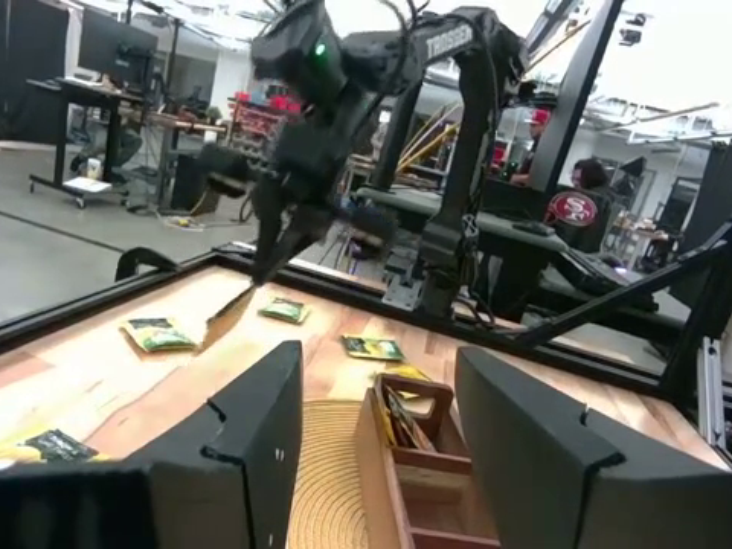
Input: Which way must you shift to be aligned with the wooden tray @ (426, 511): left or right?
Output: Hmm, right.
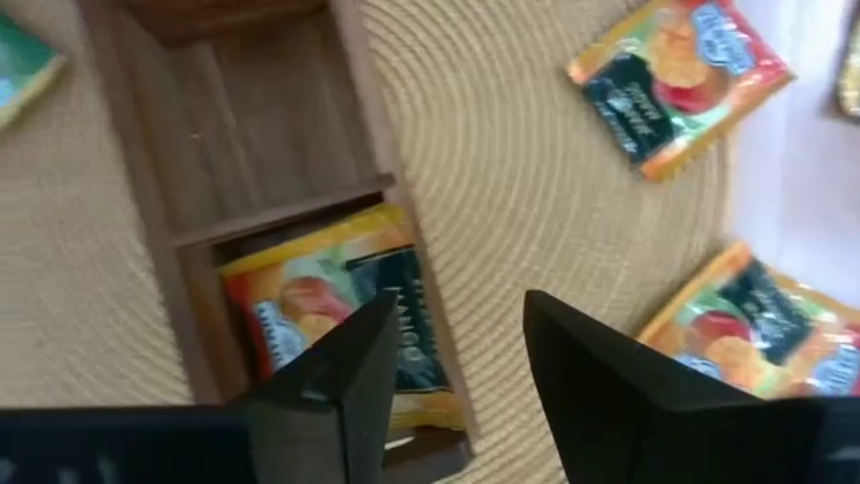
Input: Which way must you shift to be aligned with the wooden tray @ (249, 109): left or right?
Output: Hmm, left.
